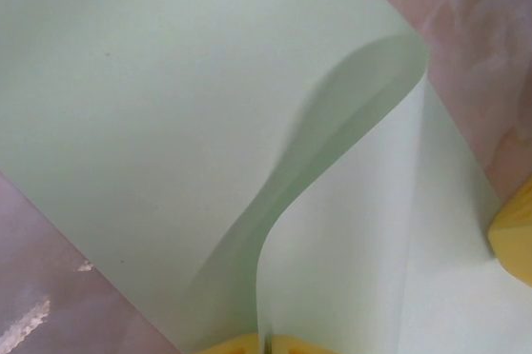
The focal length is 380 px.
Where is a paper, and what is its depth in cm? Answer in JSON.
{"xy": [167, 119], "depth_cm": 8.5}
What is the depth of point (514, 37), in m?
0.11
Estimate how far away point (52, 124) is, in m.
0.08
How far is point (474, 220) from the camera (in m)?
0.11
